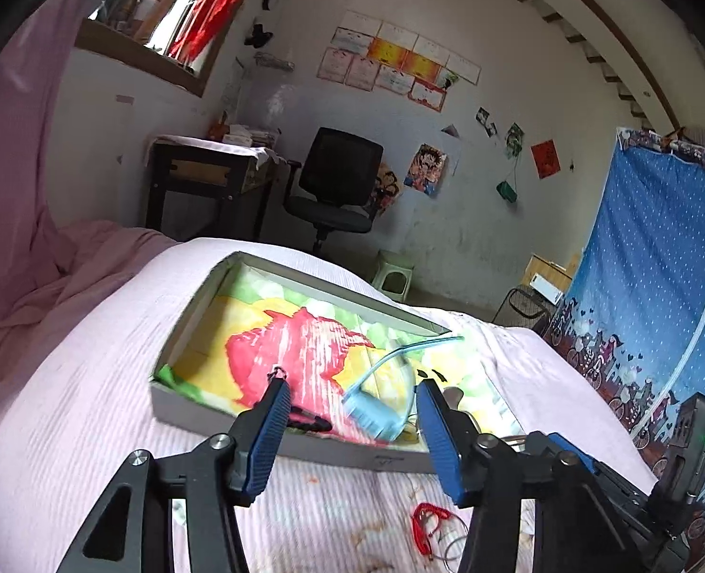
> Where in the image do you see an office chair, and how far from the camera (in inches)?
(335, 179), 68 in
